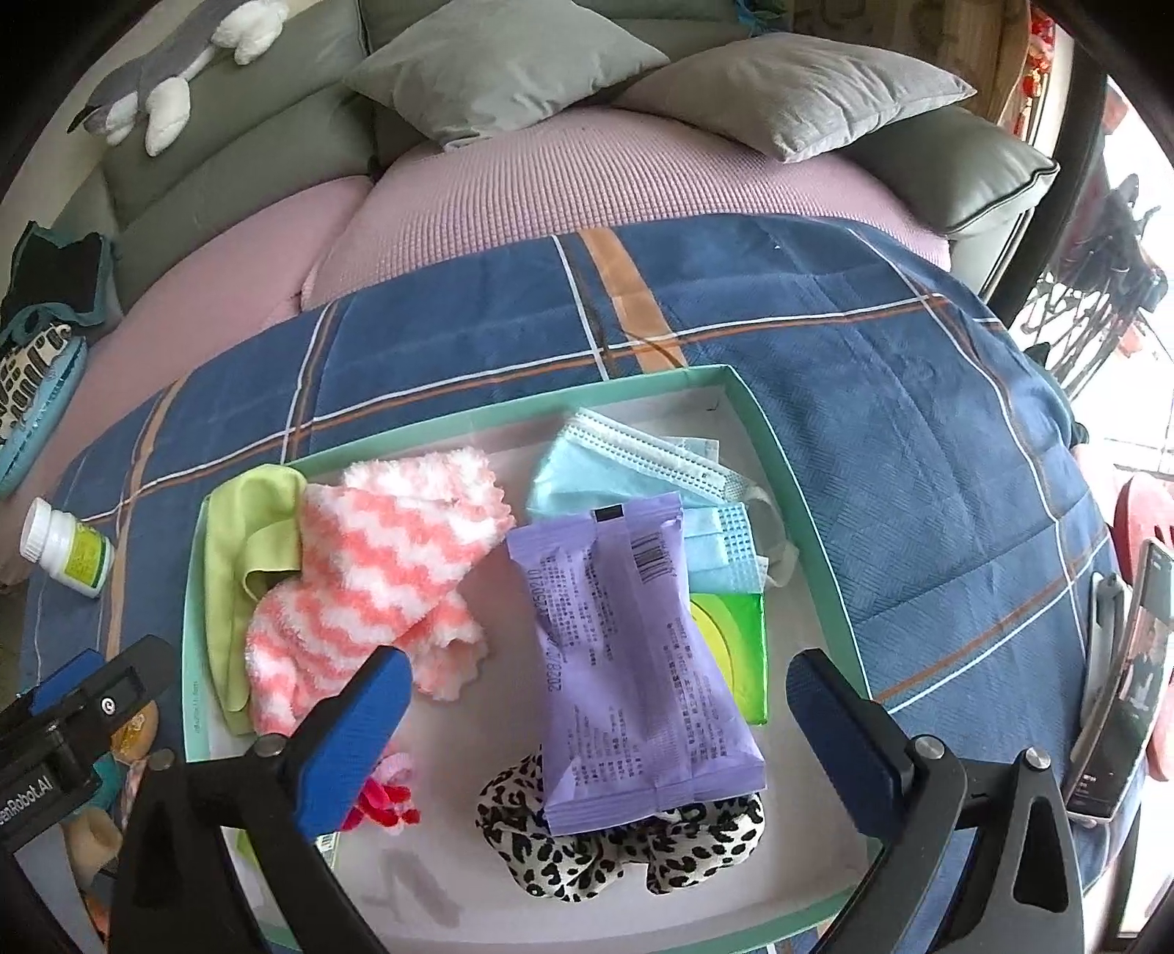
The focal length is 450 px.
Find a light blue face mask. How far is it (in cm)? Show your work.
Pixel: (601, 461)
Edge pixels: (548, 449), (794, 561)
Span in the image = sqrt((794 - 548)^2 + (561 - 449)^2) = 270 px
Physical span ≈ 10.9 cm
Depth = focal length * physical span / span in the image = 450 * 10.9 / 270 = 18.2 cm
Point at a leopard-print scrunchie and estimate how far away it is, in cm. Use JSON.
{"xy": [682, 846], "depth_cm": 9.8}
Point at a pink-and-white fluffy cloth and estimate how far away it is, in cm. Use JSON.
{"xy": [389, 541], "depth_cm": 14.5}
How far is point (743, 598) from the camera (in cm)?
15.0
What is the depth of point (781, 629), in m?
0.16
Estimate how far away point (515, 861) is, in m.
0.11
